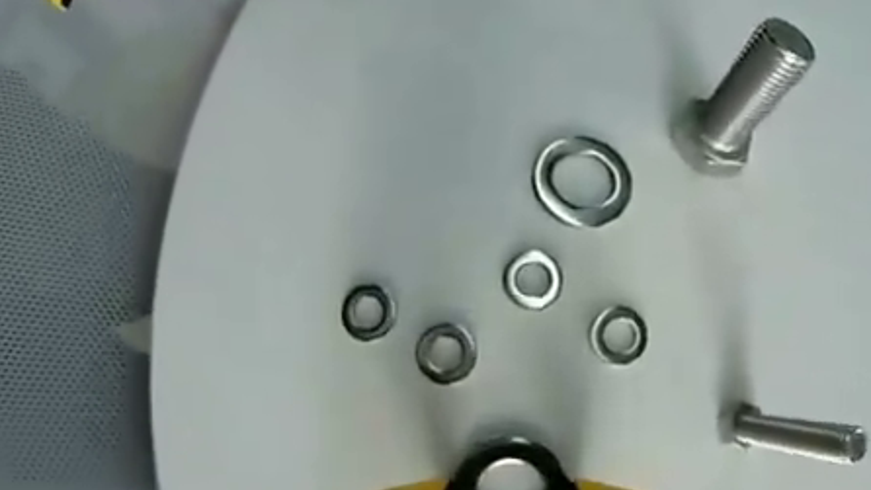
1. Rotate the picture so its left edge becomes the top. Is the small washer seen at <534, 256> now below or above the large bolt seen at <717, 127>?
Above.
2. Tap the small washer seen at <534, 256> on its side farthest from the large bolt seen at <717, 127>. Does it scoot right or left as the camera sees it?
Right.
